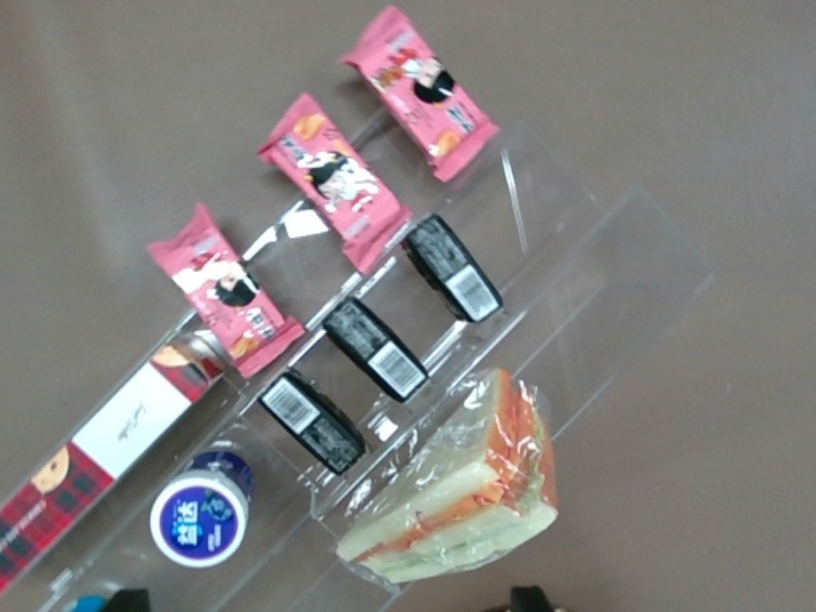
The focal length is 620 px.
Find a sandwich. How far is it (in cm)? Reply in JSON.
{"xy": [464, 492], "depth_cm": 29.4}
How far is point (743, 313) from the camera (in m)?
0.55
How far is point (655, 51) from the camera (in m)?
0.52
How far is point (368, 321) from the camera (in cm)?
38.2
